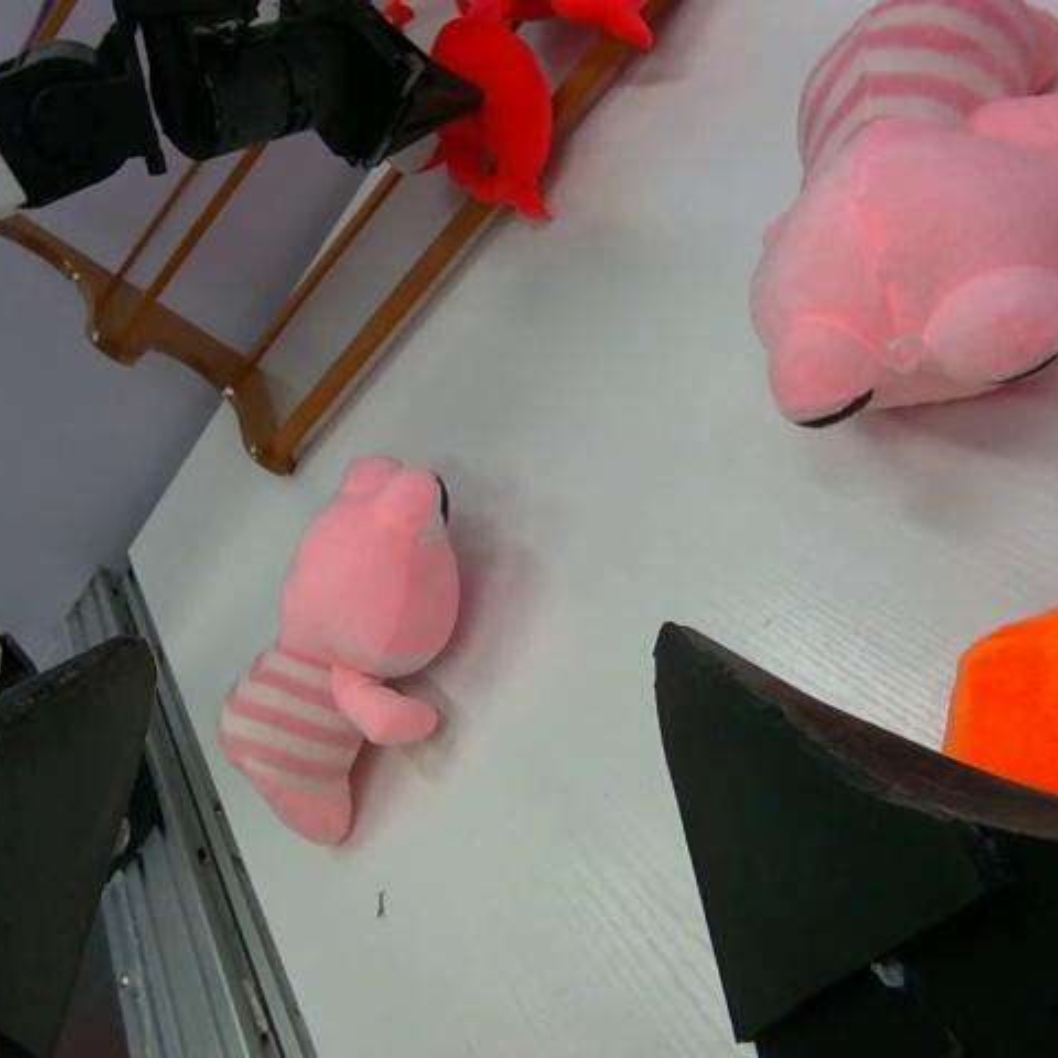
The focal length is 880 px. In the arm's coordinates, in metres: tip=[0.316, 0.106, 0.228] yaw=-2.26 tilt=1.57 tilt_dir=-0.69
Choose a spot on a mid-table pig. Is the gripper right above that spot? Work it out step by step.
Mid-table pig: at (351, 629)
Where the gripper would land: (880, 915)
Error right in the image ≈ -0.180 m
Error up in the image ≈ 0.159 m
Image right, in the arm's axes = (cos(yaw), sin(yaw)) = (cos(-2.26), sin(-2.26)) = (-0.636, -0.772)
Image up, in the arm's axes = (-sin(yaw), cos(yaw)) = (0.772, -0.636)
Move = error right · image right + error up · image up = -0.180 · (-0.636, -0.772) + 0.159 · (0.772, -0.636) = (0.237, 0.038) m
New position = tip + move = (0.316, 0.106) + (0.237, 0.038) = (0.553, 0.144) m
Distance to move = √(0.237² + 0.038²) = 0.240 m
Lined up (within 0.02 m)? 0.240 ≥ 0.02, so no
